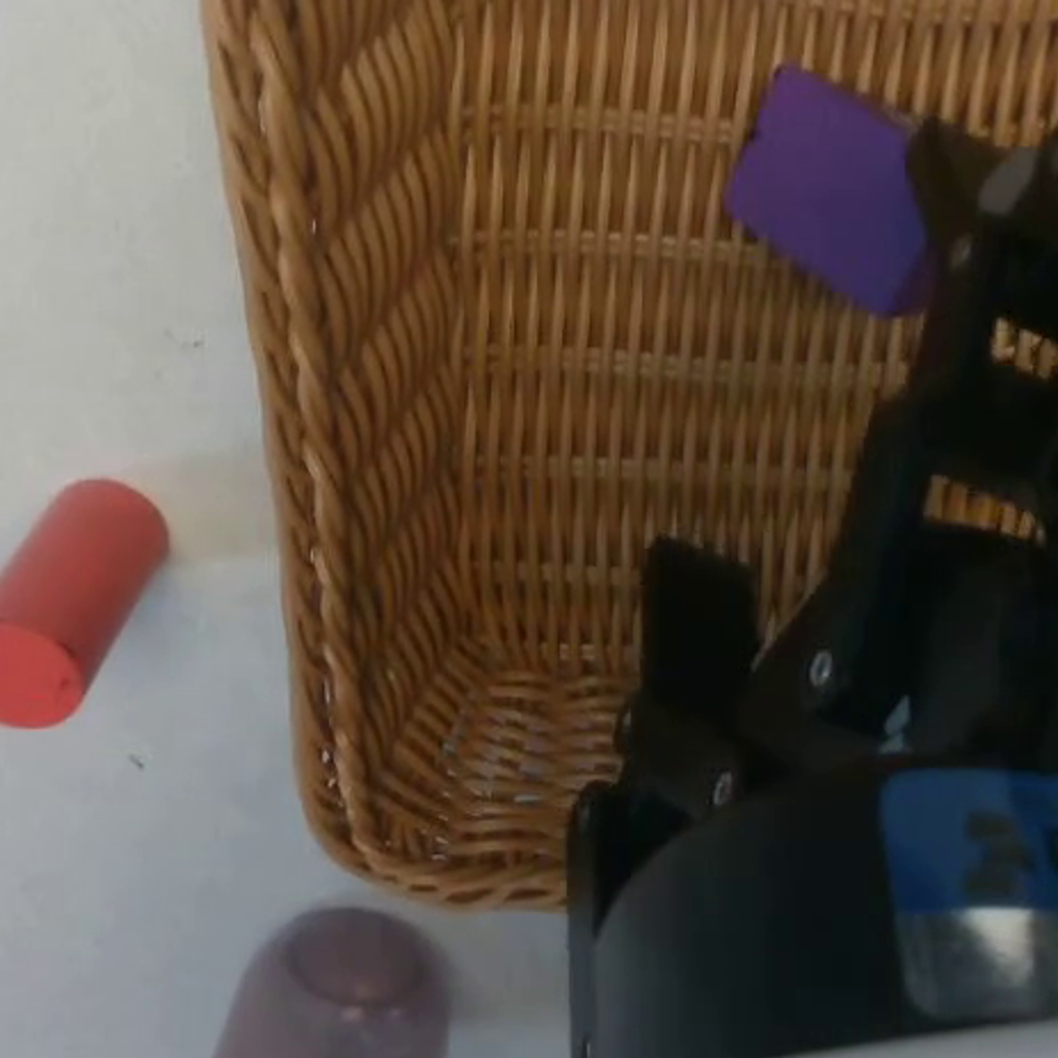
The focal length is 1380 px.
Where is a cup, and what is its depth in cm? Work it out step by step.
Location: (325, 1002)
Edges: (234, 1002), (449, 1002)
Size in pixels = 449 - 234 = 215 px
Real size ≈ 6.5 cm
Distance = focal length * real size / size in pixels = 1380 * 6.5 / 215 = 41.7 cm
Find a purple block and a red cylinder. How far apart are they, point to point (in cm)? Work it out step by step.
Purple block: at (826, 186), depth ≈ 25.4 cm
Red cylinder: at (55, 604), depth ≈ 30.2 cm
Difference across the image ≈ 17.7 cm
Depth difference = 30.2 - 25.4 = 4.8 cm
Straight-line distance = sqrt(difference across the image^2 + depth difference^2) = sqrt(17.7^2 + 4.8^2) = 18.3 cm
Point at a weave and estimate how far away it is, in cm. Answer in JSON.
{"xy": [567, 412], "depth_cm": 30.7}
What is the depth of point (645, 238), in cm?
28.5
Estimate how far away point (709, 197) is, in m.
0.280
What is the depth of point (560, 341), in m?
0.297
